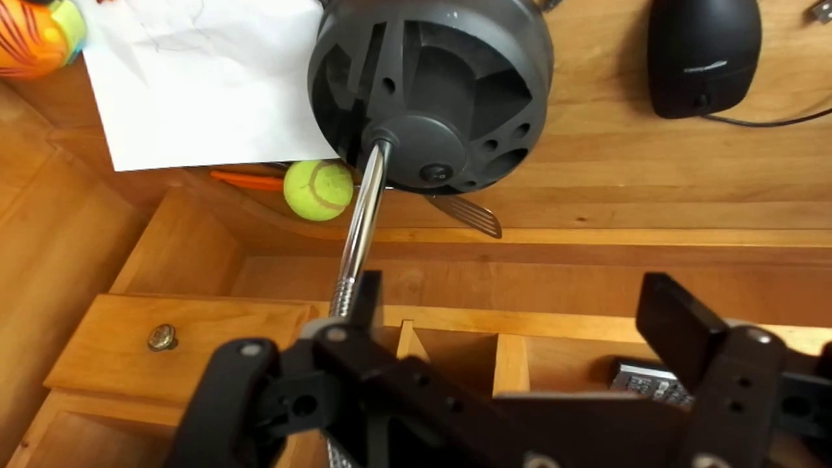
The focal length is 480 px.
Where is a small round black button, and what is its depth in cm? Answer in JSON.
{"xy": [435, 173], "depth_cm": 31.1}
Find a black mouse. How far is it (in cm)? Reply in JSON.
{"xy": [705, 58], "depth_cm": 28.1}
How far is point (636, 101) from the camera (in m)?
0.350
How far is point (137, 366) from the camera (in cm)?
36.7
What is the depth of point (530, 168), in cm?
42.7
